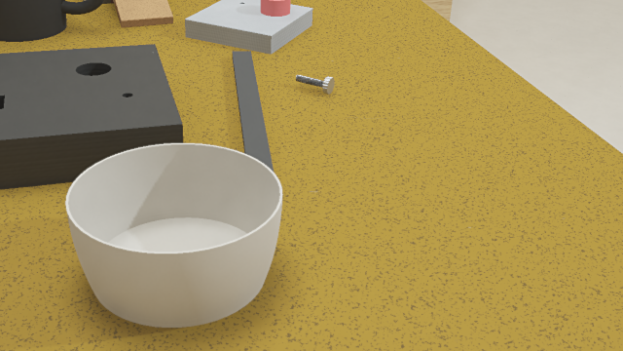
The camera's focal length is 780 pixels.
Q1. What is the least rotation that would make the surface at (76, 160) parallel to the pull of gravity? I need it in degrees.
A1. 0 degrees

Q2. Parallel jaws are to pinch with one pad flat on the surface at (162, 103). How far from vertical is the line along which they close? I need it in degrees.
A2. 0 degrees

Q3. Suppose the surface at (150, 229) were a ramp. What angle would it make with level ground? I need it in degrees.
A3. 0 degrees

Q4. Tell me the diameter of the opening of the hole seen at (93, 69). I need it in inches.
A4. 0.9 inches

